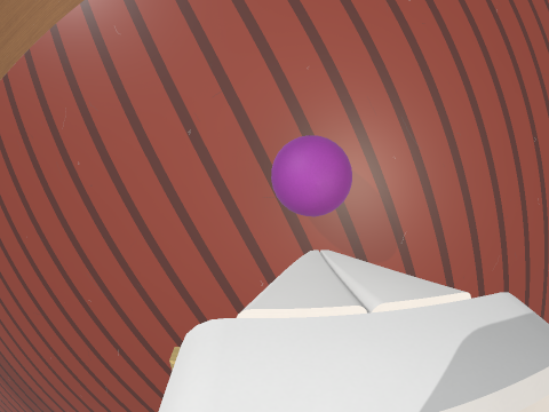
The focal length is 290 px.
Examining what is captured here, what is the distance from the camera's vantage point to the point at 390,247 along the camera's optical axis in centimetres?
19.1

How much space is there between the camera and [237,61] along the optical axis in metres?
0.159

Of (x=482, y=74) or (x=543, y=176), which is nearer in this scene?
(x=482, y=74)

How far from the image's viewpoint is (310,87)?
0.164 m

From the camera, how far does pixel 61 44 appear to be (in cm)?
14.8

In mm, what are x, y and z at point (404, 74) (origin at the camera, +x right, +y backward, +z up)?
(83, -162, 83)

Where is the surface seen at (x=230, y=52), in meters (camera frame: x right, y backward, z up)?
(-0.026, -0.157, 0.091)

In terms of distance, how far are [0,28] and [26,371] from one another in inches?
61.32

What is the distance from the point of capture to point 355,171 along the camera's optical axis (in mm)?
177

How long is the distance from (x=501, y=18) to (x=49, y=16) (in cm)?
145.3

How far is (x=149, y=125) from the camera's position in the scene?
0.546 feet

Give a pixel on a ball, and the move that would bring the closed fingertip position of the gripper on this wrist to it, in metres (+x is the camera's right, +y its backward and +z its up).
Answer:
(311, 175), offset (-0.002, -0.006, 0.040)

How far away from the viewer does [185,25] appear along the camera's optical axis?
5.96 inches

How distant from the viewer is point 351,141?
0.172 metres

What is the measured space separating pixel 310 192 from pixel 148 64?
0.127m

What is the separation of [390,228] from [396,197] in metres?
0.021
